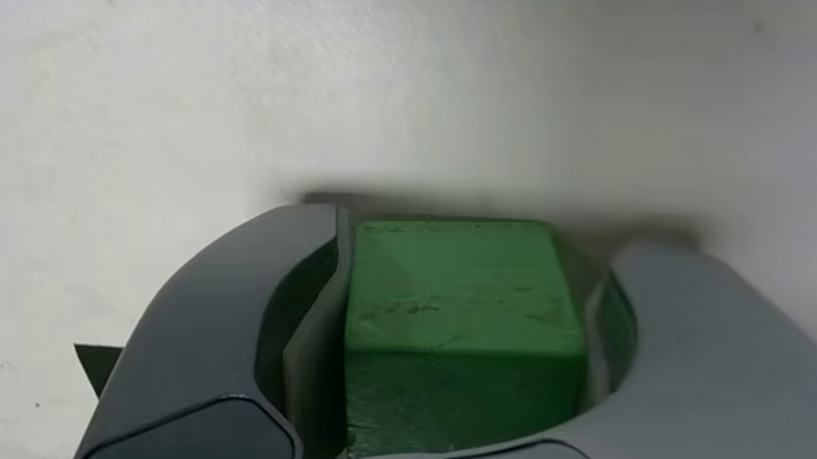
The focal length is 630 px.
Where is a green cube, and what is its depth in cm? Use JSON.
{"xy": [462, 331], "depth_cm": 9.9}
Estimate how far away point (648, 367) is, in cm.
7.2
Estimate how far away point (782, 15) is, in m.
0.094
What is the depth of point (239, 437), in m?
0.072
